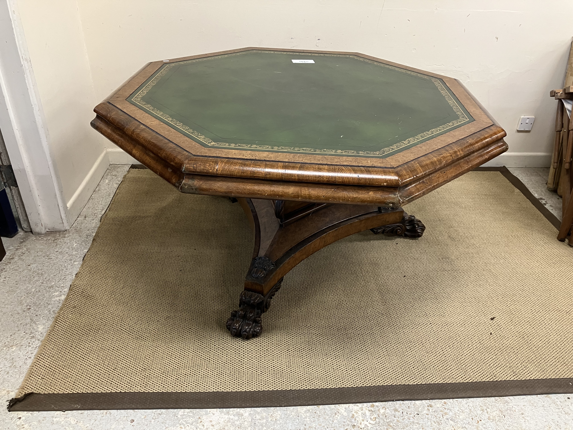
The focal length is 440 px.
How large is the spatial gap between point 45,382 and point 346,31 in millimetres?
2236

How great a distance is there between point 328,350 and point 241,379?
1.11 ft

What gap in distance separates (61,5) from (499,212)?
8.40 ft

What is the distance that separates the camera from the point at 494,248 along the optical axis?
7.31ft

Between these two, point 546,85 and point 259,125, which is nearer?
point 259,125

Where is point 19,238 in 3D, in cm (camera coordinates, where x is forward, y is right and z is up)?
(215, -130, -12)

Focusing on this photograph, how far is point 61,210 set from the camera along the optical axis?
2.18m

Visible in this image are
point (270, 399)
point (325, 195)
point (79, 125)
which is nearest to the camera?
point (325, 195)

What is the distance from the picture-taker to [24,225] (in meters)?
2.19

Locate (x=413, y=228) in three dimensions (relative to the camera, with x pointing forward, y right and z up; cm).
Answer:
(226, 65, -7)

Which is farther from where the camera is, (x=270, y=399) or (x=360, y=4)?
(x=360, y=4)

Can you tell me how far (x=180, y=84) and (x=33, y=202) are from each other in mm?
1001

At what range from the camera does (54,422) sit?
53.4 inches

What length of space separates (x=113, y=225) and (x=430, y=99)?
1.62 metres

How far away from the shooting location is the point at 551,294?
6.40ft

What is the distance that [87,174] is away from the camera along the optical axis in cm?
252

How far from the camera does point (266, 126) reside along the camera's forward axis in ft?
4.62

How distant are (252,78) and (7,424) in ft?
4.82

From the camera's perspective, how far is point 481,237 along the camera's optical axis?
2.31 meters

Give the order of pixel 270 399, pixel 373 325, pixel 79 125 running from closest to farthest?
pixel 270 399
pixel 373 325
pixel 79 125

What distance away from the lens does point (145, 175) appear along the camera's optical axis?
2.72 m

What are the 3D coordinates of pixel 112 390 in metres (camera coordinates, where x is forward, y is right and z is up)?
(1.45, -0.57, -0.58)

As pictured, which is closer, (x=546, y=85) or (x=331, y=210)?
(x=331, y=210)
